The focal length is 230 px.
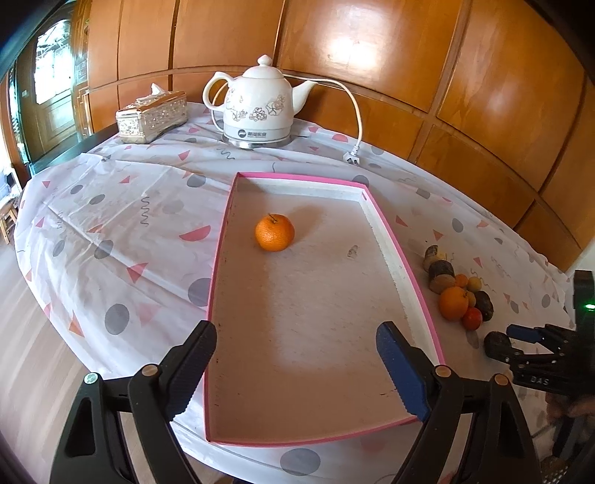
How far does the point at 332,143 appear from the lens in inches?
18.73

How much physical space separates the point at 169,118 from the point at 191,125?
6.8cm

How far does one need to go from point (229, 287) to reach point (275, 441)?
139mm

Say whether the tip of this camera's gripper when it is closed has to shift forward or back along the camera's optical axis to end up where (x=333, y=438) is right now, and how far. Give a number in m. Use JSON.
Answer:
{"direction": "back", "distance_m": 0.018}

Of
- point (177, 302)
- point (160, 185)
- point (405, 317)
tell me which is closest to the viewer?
point (177, 302)

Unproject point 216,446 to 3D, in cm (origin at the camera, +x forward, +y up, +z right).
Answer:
(12.4, -14.4, -6.0)

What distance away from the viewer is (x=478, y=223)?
0.365m

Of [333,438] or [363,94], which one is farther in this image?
[363,94]

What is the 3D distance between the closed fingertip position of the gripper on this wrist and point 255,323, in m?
0.067

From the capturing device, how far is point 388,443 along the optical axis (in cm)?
13.1

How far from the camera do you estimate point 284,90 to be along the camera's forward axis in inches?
13.96

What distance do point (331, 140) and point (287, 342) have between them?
46.2 centimetres

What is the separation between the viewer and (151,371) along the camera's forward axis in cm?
6.5

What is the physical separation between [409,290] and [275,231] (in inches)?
5.83

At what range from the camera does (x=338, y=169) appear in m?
0.354

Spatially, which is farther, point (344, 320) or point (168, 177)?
point (168, 177)

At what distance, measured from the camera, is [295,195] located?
316 millimetres

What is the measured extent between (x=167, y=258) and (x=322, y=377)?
0.190m

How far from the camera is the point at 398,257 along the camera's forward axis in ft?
0.771

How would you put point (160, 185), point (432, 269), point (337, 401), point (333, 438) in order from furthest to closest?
point (160, 185)
point (432, 269)
point (337, 401)
point (333, 438)

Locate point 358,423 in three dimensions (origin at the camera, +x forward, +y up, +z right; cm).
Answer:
(14.0, -12.8, 4.9)

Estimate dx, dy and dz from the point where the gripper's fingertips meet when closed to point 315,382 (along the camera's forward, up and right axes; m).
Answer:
(0.030, -0.062, 0.016)

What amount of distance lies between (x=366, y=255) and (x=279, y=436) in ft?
0.690

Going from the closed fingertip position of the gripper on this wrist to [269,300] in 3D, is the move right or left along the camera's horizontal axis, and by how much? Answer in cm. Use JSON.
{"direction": "left", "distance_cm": 2.3}

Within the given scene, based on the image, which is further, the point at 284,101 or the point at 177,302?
the point at 284,101

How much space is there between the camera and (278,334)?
18.3cm

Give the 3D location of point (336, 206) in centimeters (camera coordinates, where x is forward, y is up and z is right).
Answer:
(31.4, 7.4, 5.8)
